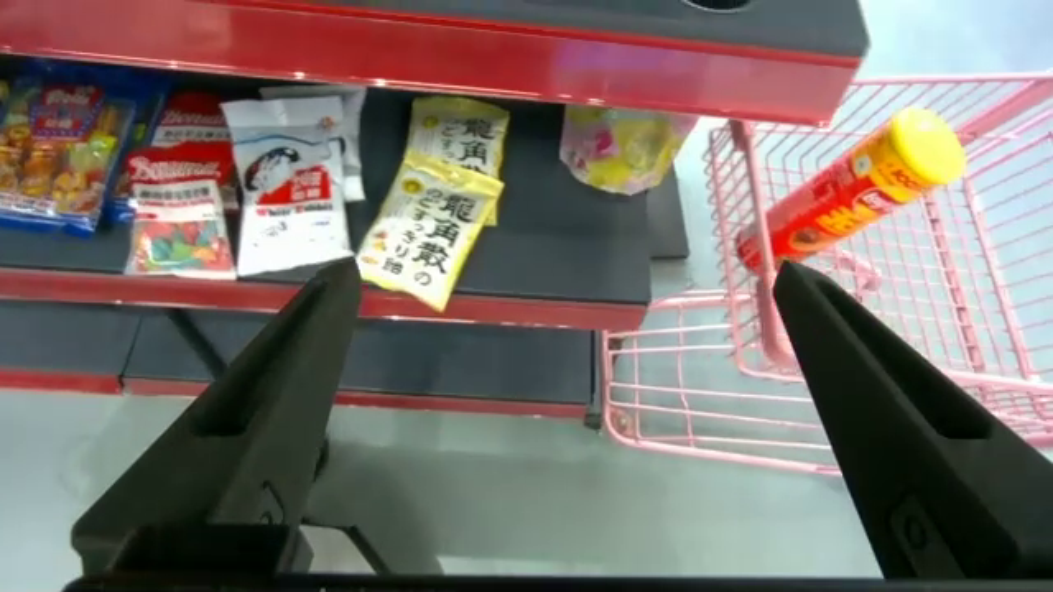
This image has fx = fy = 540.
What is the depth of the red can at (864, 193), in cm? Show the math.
Actual size ≈ 6.4 cm
Opposite edges: (844, 155), (878, 219)
Size in pixels = √((878 - 844)² + (219 - 155)²) = 72 px
Depth = focal length · actual size / size in pixels = 540 · 6.4 / 72 = 48.0 cm
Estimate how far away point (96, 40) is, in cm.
28.4
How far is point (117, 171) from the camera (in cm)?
65.8
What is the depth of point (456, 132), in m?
0.722
